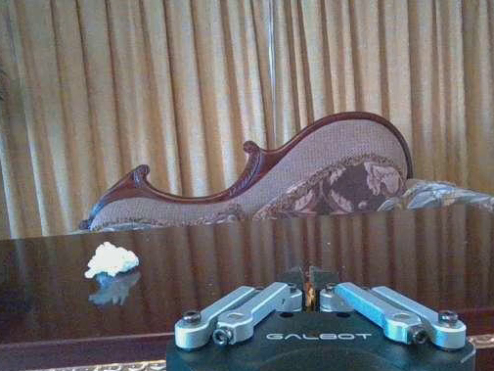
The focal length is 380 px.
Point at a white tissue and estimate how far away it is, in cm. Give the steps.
Pixel: (112, 260)
Endpoints: (109, 241), (112, 275)
Size in the image = sqrt((112 - 109)**2 + (275 - 241)**2) = 34 px
Actual size ~ 4.4 cm
Distance from the camera = focal length * actual size / size in the image = 380 * 4.4 / 34 = 49.2 cm
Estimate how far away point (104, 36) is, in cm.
234.0
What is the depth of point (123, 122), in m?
2.41
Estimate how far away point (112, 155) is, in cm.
243.2
